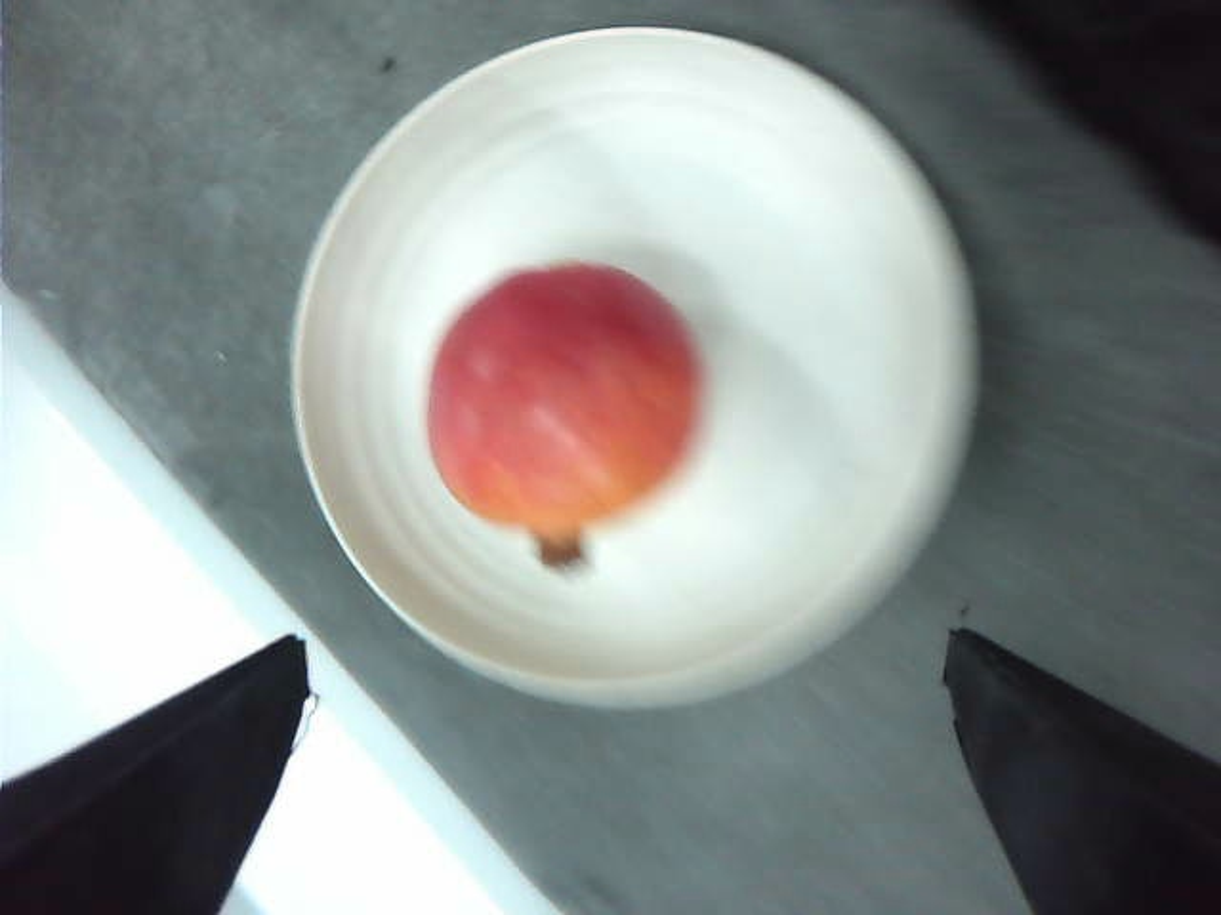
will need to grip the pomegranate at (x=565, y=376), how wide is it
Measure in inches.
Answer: 3.1 in
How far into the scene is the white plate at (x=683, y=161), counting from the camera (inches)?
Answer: About 10.1 in from the camera.
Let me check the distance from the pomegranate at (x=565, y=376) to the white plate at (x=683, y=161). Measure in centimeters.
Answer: That's roughly 8.7 cm.
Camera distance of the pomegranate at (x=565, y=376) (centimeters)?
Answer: 21.3 cm, roughly.
